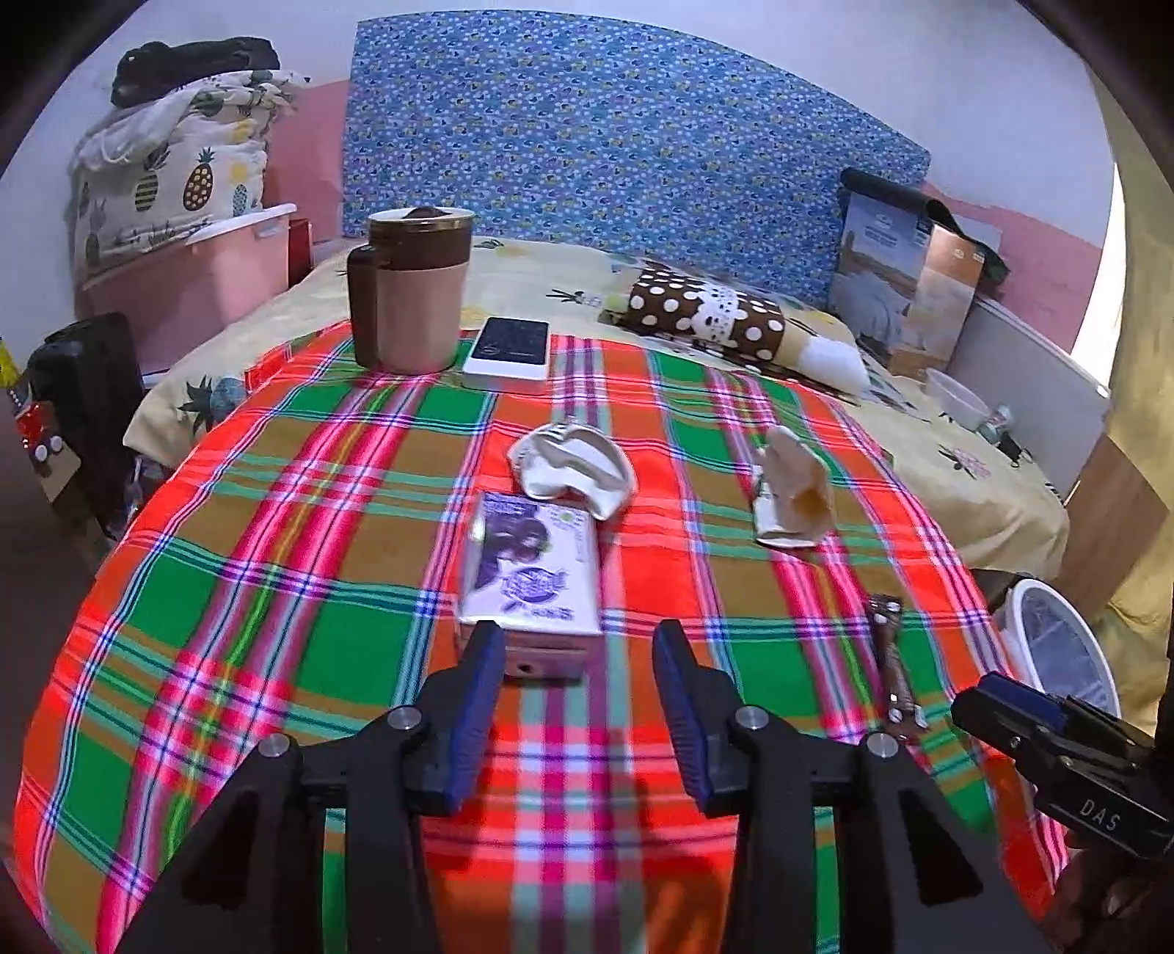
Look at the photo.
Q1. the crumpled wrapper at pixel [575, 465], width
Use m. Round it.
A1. 0.03 meters.

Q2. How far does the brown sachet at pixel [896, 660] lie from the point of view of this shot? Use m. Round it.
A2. 0.19 meters.

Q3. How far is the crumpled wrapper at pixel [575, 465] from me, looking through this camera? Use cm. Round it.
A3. 20 centimeters.

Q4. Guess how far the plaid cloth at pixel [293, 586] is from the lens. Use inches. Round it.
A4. 7 inches.

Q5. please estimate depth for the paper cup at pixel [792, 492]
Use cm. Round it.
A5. 25 centimeters.

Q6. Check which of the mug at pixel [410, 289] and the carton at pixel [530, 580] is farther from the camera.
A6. The mug.

